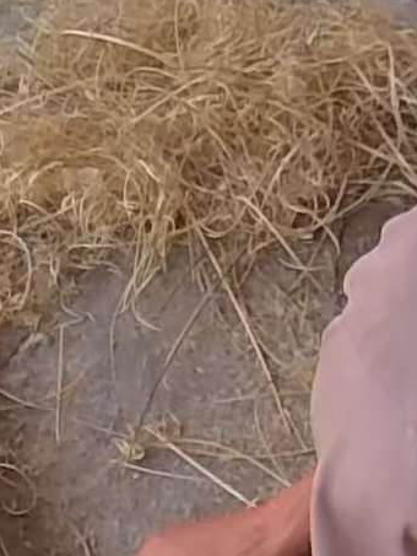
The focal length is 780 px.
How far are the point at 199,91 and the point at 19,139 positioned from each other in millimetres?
210

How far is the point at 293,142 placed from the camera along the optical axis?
2.691ft

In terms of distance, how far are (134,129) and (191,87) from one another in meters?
0.094

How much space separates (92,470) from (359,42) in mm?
543

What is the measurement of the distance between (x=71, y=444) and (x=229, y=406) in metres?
0.149

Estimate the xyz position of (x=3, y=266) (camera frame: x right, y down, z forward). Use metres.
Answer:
(-0.217, -0.012, 0.795)

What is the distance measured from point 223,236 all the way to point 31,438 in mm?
304

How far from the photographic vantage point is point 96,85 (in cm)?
92.5

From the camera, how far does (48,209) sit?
0.843 metres

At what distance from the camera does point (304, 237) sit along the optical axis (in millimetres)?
860

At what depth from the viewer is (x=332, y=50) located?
2.946 ft

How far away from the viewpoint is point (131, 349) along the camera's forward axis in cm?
76.0

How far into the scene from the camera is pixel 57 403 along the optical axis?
71.0 cm

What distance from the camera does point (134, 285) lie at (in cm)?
76.4

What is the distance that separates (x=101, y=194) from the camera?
84.0 cm

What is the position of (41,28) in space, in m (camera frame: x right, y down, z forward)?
(-0.225, -0.335, 1.011)

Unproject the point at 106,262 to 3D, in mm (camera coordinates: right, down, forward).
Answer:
(-110, -17, 818)

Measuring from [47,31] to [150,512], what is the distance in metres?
0.649
